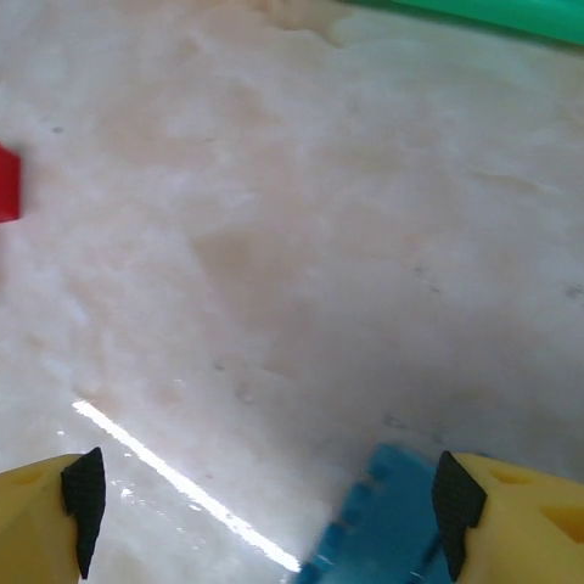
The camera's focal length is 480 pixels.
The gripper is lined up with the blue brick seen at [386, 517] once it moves 37 mm to the right and 53 mm down.
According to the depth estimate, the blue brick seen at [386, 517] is 147 mm from the camera.
